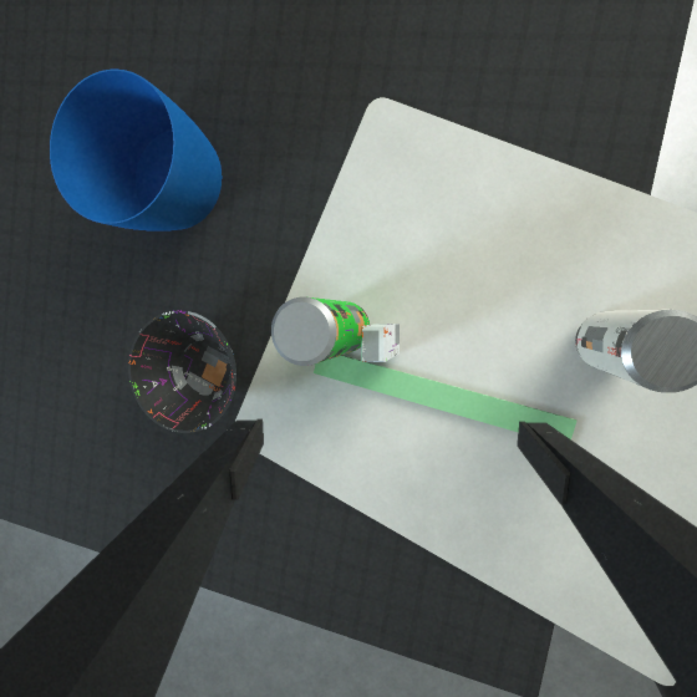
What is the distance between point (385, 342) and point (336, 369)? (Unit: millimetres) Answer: about 110 mm
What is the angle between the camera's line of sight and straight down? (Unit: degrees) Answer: about 15°
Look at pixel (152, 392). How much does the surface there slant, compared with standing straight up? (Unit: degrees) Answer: about 32°
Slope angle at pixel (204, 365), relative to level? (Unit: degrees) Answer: about 0°
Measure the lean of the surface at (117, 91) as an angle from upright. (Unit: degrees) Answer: about 3°
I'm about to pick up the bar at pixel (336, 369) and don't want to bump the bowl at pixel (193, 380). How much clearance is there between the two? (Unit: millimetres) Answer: about 79 mm
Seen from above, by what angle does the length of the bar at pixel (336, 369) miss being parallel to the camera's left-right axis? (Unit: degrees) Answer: about 14°
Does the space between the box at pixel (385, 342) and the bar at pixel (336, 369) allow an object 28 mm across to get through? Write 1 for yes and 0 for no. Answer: 0
